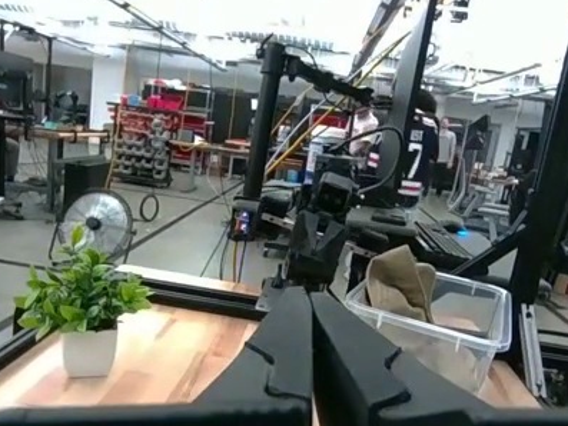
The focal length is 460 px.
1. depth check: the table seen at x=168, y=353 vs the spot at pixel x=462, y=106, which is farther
the spot at pixel x=462, y=106
